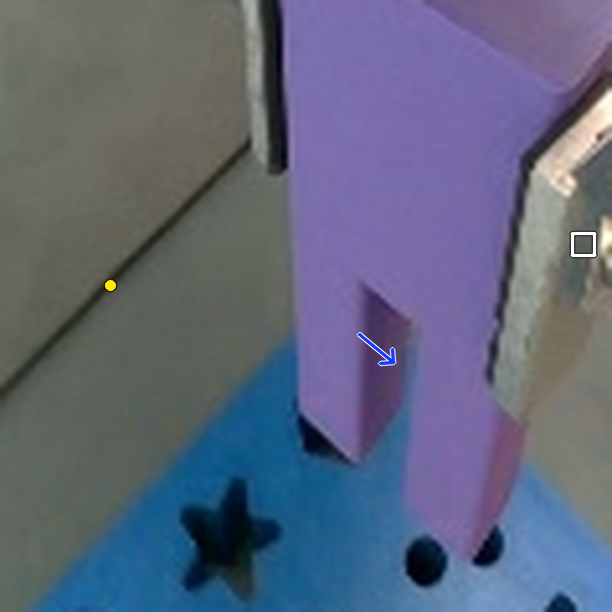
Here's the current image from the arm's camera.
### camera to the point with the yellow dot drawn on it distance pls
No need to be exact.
49 cm

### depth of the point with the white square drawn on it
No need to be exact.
12 cm

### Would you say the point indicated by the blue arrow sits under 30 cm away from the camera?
Yes

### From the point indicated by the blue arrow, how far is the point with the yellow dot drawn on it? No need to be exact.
32 cm

